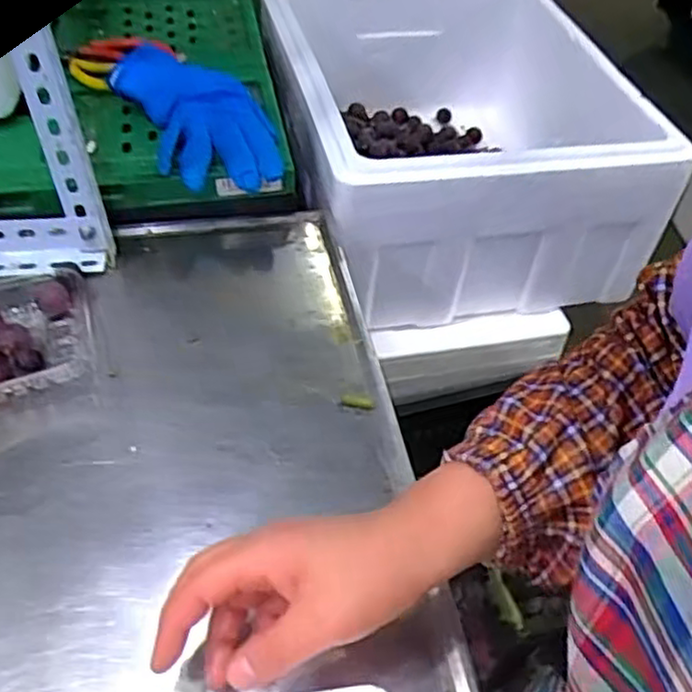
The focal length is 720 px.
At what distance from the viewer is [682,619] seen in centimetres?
18.0

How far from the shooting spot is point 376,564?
1.103 ft

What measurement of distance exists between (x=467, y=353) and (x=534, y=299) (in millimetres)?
96

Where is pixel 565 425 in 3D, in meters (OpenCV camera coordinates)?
(0.110, 0.040, 0.359)

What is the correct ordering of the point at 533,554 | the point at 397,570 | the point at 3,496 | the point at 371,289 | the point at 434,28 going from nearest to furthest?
the point at 397,570 → the point at 533,554 → the point at 3,496 → the point at 371,289 → the point at 434,28

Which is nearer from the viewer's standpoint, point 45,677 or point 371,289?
point 45,677

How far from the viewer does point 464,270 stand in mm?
734

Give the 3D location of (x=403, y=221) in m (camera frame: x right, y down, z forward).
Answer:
(0.053, -0.115, 0.660)

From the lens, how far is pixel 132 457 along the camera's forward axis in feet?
1.60

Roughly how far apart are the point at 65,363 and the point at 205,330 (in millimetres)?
106

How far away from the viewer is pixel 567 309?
819 mm

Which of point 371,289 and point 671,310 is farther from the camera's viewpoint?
point 371,289

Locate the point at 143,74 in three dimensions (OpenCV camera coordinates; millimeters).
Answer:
(-187, -251, 662)

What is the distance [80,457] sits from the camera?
0.49 meters

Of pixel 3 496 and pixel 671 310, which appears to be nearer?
pixel 671 310

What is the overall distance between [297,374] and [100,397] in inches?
5.62

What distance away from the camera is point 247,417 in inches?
20.23

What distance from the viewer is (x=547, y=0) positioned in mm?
939

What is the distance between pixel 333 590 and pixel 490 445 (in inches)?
4.16

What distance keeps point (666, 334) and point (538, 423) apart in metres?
0.08

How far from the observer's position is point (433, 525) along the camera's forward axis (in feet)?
1.13

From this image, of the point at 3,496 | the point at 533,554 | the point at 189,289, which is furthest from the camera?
the point at 189,289

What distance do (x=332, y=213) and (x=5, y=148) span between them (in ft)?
0.97
